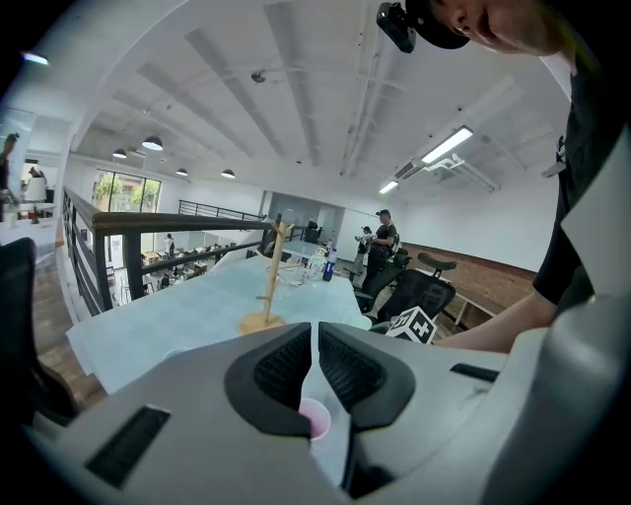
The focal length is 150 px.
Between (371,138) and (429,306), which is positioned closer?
(429,306)

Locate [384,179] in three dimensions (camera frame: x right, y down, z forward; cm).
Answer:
(263.0, -258.6, 499.2)

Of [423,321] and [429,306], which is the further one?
[429,306]

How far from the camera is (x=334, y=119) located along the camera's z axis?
2898mm

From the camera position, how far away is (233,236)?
209.98 inches

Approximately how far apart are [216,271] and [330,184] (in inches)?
221.90

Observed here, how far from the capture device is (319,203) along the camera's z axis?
18.779 ft

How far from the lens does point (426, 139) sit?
2302 mm

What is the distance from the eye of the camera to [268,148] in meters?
5.01

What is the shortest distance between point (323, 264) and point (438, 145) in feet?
9.30

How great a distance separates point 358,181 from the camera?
5.46 m

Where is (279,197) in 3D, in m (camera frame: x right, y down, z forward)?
(-1.384, -2.056, 5.834)

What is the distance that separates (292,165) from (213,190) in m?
3.56

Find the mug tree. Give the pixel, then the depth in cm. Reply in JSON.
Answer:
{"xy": [272, 281], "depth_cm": 41.3}

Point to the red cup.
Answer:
(314, 419)

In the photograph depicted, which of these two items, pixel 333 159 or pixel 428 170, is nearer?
pixel 428 170

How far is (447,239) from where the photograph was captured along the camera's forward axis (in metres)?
3.16

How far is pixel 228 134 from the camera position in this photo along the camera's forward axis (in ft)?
13.09

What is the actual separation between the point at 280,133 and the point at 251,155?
81.31 inches
